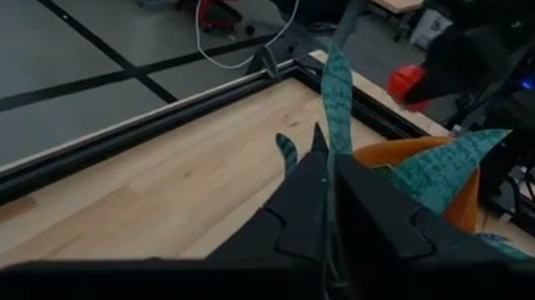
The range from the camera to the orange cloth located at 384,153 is 31.2cm.
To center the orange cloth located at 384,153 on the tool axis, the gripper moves 5.7cm right and 8.6cm down.
